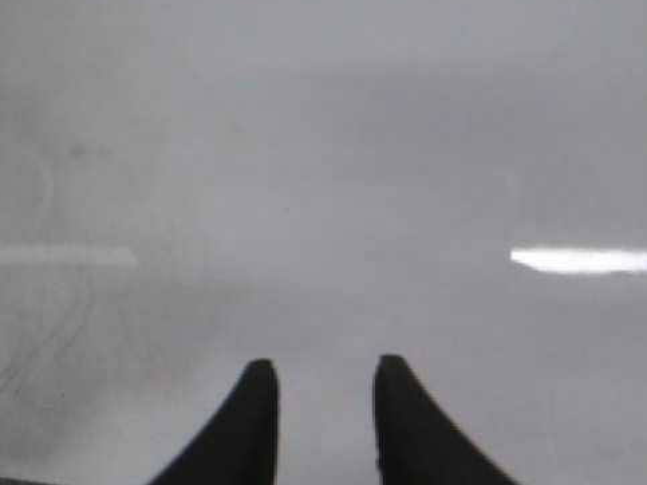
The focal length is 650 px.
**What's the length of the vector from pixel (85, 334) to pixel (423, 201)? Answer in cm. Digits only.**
14.4

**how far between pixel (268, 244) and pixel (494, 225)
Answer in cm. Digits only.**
8.2

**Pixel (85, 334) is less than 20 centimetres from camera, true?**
No

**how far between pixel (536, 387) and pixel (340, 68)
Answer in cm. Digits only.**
13.0

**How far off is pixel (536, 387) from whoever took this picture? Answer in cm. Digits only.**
22.7

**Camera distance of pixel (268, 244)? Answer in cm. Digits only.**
24.4

